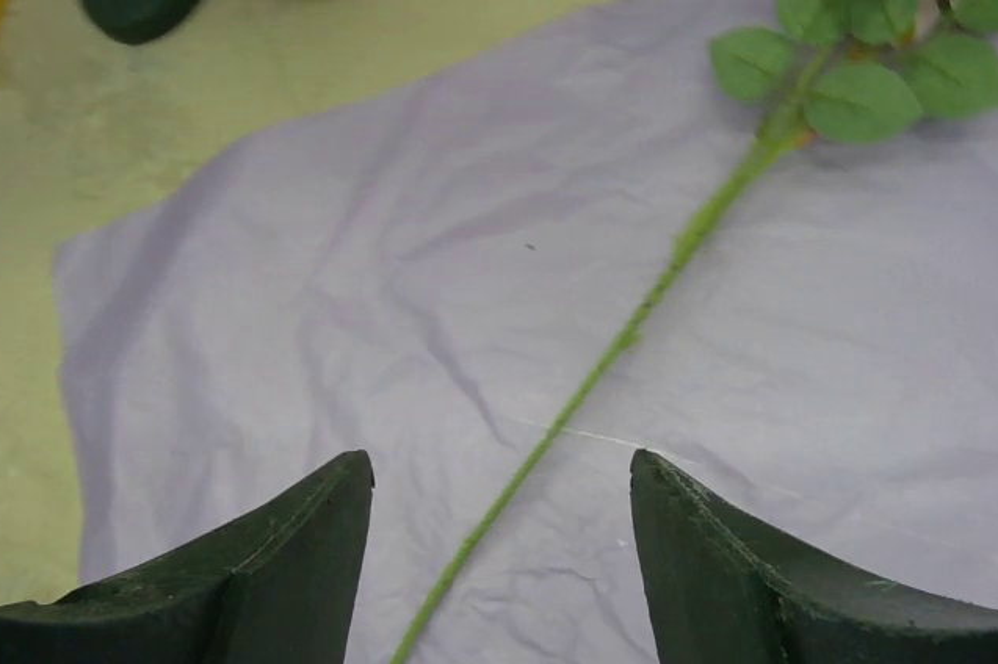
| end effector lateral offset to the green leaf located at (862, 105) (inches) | right by 6 |
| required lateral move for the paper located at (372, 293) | left |
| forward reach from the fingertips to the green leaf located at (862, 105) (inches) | 7 |
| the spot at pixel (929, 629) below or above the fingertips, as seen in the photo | below |
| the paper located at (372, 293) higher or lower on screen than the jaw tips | higher |
